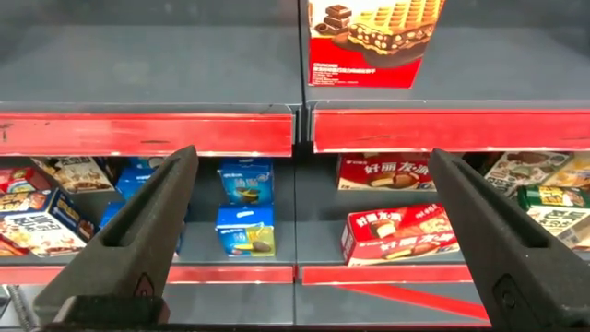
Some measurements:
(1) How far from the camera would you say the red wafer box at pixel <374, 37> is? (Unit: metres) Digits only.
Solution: 0.232
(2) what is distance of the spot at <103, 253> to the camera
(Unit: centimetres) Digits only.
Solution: 7.3
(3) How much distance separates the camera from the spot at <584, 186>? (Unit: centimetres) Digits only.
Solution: 56.2
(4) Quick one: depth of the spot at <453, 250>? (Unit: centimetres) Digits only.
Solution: 58.0
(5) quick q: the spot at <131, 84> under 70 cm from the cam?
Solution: Yes
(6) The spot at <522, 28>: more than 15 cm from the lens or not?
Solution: Yes
